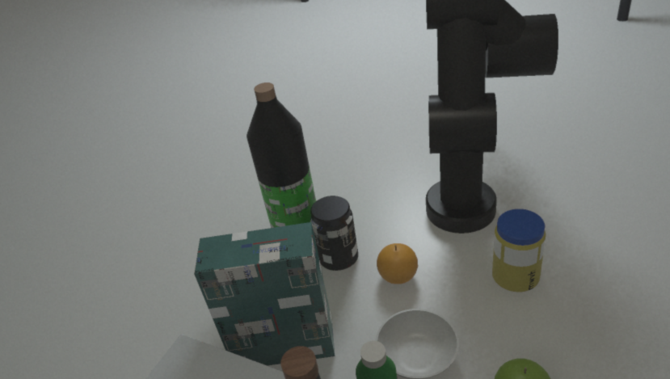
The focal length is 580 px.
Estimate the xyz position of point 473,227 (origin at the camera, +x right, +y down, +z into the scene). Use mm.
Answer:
(238, 66, 992)

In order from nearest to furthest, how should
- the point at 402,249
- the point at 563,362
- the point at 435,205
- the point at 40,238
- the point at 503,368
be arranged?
the point at 503,368
the point at 563,362
the point at 402,249
the point at 435,205
the point at 40,238

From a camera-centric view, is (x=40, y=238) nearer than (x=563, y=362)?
No

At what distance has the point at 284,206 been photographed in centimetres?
94.6

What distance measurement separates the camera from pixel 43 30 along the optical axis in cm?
206.8

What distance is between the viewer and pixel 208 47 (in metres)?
1.766

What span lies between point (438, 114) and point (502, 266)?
25.1 cm

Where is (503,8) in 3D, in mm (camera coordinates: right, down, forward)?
(251, -269, 854)

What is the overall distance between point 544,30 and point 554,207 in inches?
12.76

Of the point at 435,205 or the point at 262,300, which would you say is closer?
the point at 262,300

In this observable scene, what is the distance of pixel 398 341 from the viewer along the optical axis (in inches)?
33.17

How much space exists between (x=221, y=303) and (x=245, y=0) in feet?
5.035

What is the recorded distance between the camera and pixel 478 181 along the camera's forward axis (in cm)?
97.2

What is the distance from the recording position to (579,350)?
0.800m

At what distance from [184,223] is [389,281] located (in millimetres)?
440

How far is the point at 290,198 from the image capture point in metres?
0.936

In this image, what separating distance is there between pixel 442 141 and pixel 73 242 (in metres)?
0.734

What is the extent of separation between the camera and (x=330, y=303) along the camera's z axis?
92.2 cm

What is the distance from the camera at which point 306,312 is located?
0.777 meters

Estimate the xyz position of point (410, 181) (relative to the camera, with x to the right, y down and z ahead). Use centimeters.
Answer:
(15.0, -1.6, 113.6)

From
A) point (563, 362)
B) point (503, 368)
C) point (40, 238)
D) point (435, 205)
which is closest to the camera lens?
point (503, 368)

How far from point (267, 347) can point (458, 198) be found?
408 millimetres
